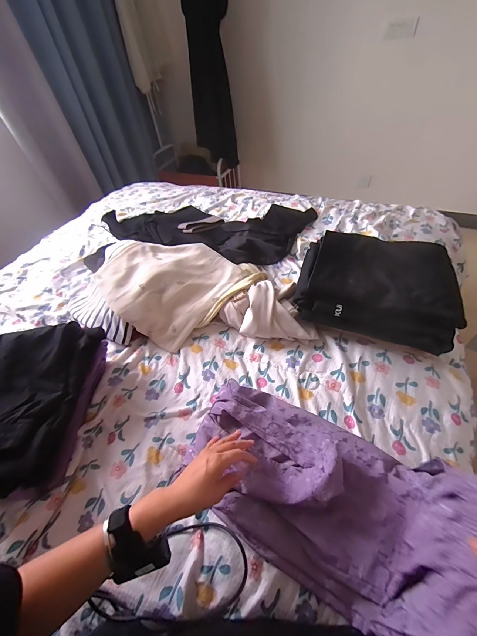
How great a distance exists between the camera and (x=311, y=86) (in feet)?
5.874

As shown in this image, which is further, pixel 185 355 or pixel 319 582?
pixel 185 355

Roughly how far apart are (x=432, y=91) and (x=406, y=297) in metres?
1.665

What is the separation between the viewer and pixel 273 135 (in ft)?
6.530

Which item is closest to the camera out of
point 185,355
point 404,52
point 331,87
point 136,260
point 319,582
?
point 319,582

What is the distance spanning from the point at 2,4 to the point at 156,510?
1.984 metres

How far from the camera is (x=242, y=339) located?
2.356 feet

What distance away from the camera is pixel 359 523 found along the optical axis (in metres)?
0.446

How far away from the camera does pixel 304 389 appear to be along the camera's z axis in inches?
23.78

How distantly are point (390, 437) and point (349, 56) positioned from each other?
207.0 centimetres

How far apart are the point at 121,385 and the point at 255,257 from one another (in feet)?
1.747

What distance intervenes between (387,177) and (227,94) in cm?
115.6

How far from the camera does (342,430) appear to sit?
52.6 cm

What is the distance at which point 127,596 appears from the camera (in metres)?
0.424

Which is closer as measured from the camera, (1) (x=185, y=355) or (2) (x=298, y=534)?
(2) (x=298, y=534)

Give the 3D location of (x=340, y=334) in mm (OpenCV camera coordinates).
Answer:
(257, 41, 706)

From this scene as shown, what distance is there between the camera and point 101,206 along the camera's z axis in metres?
1.281

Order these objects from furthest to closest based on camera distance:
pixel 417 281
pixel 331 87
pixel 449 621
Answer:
pixel 331 87 > pixel 417 281 > pixel 449 621

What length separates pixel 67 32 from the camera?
1.461m

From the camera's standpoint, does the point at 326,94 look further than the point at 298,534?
Yes

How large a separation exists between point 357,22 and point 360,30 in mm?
39

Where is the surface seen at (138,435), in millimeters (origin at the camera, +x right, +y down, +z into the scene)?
(-209, 244, 584)

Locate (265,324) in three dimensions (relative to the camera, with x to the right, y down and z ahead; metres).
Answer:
(0.064, 0.014, 0.655)
